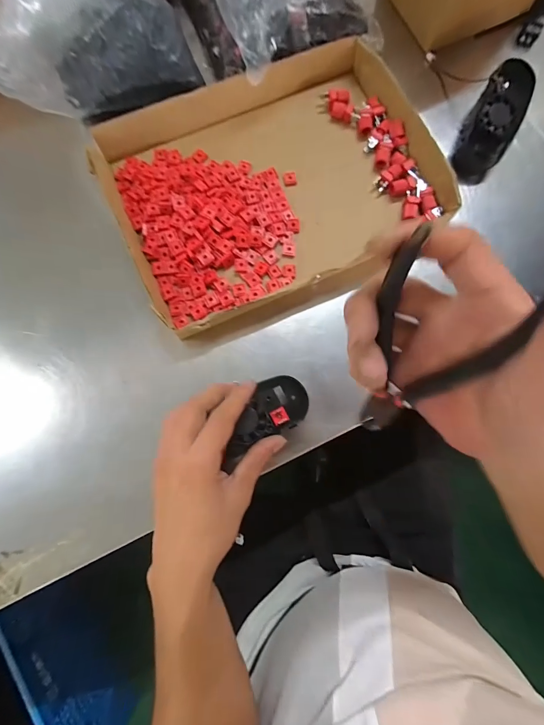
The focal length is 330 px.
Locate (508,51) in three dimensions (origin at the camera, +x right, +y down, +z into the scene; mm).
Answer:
(291, -383, 408)

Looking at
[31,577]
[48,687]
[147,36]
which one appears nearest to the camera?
[31,577]

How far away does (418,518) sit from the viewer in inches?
17.96

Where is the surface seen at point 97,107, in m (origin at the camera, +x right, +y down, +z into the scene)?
(-0.189, -0.278, 0.360)

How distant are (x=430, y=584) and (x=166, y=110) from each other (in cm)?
59.9

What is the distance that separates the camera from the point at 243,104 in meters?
0.356

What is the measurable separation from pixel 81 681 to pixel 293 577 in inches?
31.38

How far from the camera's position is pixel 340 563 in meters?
0.420

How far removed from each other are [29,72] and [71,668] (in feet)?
3.811

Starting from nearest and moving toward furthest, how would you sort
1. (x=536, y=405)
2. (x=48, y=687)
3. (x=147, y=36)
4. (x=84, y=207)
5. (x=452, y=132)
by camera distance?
(x=536, y=405) → (x=147, y=36) → (x=452, y=132) → (x=84, y=207) → (x=48, y=687)

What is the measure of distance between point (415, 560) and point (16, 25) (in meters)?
0.689

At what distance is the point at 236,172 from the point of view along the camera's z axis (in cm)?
35.9

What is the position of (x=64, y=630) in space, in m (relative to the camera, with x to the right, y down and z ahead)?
(-0.511, 0.661, 0.818)

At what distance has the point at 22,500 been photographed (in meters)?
0.579

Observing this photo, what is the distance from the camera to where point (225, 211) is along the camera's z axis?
13.42 inches

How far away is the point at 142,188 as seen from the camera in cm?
35.2

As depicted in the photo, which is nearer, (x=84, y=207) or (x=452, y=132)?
(x=452, y=132)

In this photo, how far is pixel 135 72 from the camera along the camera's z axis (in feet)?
1.141

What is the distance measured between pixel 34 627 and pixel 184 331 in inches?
36.70

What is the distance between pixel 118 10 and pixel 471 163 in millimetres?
393

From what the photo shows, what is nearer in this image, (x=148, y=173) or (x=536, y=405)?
(x=536, y=405)

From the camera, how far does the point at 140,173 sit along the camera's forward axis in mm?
356

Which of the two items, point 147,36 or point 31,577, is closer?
point 31,577
